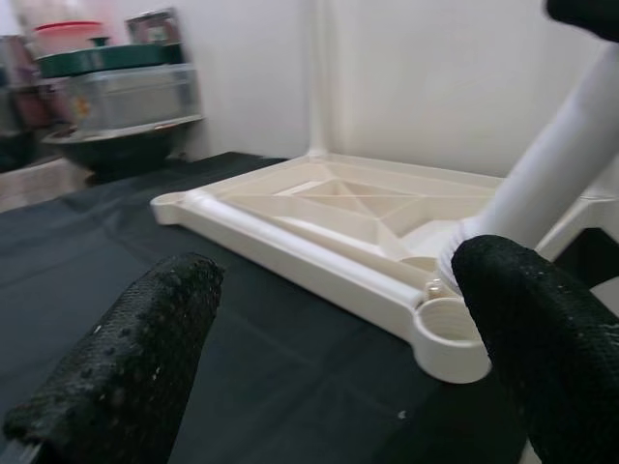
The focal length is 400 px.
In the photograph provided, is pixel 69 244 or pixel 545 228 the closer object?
pixel 545 228

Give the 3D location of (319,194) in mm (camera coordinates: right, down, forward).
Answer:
(8, -52, 607)

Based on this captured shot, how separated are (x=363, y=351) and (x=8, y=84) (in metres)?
1.354

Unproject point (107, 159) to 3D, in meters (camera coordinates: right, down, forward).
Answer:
(-0.525, -0.176, 0.991)

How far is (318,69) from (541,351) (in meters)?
0.748

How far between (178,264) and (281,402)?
7.98 inches

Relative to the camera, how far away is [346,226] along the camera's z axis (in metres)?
0.496

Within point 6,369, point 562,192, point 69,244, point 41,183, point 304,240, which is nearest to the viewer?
point 562,192

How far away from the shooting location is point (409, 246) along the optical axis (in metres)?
0.446

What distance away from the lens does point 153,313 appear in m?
0.068

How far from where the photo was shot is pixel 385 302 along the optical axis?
1.036 feet

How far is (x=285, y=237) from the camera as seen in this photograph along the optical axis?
1.416ft

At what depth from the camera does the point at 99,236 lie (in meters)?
0.567

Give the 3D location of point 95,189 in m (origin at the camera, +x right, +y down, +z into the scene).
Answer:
(-0.455, -0.079, 0.809)

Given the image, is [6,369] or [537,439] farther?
[6,369]

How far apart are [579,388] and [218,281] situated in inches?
3.01

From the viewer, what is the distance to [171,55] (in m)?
1.054

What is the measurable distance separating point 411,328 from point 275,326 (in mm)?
116

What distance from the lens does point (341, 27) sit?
0.718m

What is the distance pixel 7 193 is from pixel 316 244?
1.123 meters

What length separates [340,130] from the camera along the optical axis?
79.8 centimetres

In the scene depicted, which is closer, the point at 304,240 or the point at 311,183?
the point at 304,240

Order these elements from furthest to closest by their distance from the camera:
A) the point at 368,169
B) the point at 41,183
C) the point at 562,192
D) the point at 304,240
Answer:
the point at 41,183 → the point at 368,169 → the point at 304,240 → the point at 562,192
